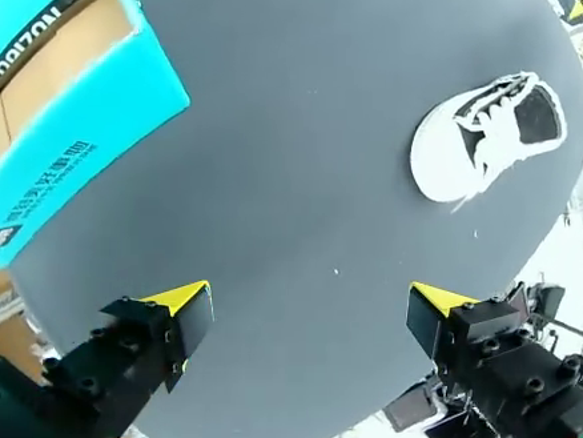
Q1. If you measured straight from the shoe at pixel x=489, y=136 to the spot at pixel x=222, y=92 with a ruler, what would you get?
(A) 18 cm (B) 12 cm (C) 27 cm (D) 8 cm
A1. C

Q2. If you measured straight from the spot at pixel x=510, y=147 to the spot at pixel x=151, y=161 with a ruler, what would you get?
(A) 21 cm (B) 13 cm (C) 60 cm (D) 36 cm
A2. D

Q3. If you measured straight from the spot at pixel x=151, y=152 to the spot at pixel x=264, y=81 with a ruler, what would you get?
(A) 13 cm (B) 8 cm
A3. A

